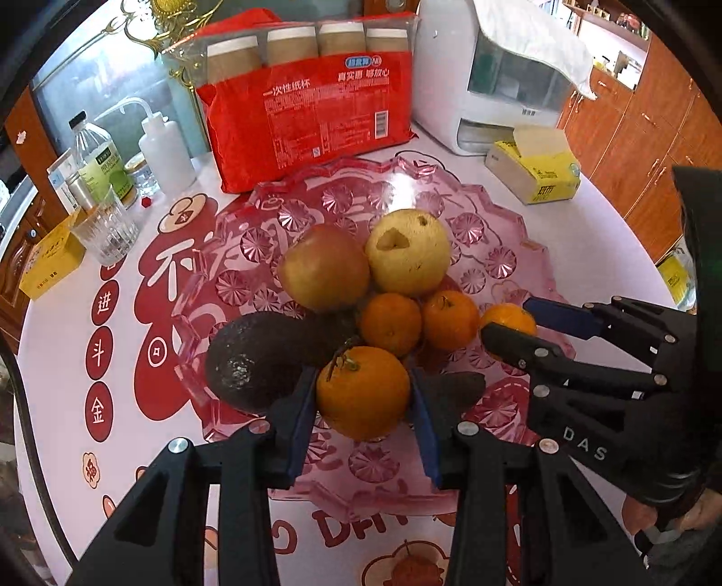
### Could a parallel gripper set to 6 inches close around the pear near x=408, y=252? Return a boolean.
True

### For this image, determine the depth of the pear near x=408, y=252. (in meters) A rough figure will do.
0.19 meters from the camera.

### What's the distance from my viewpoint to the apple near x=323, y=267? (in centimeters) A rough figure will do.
Somewhere near 18 centimeters.

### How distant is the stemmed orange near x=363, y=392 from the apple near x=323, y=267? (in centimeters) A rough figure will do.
Approximately 10 centimeters.

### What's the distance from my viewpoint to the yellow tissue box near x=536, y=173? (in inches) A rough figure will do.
Close to 11 inches.

